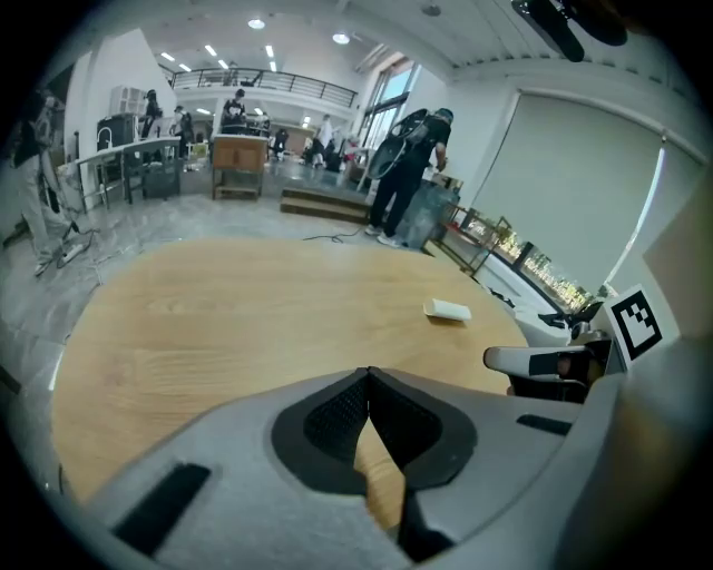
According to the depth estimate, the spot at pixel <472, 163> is 1.5 meters from the camera.
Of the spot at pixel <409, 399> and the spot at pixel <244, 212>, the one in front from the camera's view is the spot at pixel <409, 399>.
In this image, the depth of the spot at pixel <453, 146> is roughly 1.7 meters.
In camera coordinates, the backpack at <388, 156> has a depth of 1.3 meters.
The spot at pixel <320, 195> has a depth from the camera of 2.0 meters.
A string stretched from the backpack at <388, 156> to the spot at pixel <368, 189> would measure 1.6 meters.
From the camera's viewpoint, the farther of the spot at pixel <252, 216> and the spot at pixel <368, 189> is the spot at pixel <368, 189>.
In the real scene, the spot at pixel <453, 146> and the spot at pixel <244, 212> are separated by 2.7 meters, point to point.
